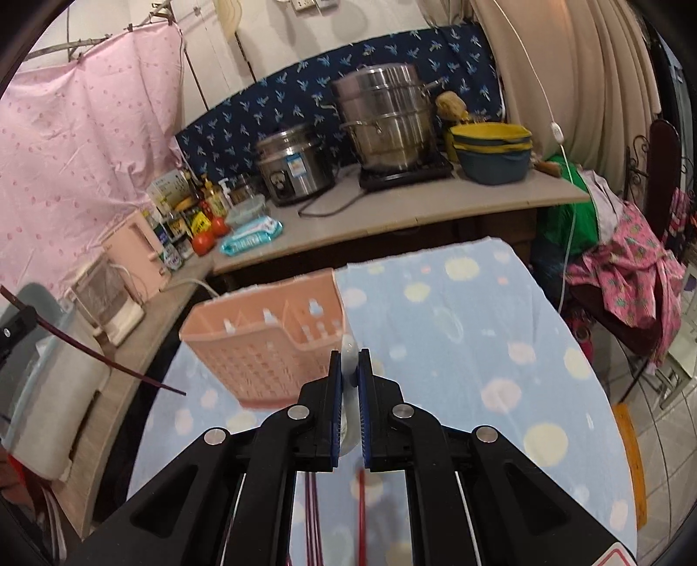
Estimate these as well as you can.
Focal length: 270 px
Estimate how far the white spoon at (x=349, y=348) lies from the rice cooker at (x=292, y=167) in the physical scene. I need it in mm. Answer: about 826 mm
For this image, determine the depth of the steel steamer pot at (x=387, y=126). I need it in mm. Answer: about 630 mm
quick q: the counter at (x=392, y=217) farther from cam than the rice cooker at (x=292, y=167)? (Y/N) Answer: N
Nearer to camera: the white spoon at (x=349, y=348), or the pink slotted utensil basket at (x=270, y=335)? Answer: the white spoon
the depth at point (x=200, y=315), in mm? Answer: about 300 mm
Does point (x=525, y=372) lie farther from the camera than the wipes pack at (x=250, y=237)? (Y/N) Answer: N
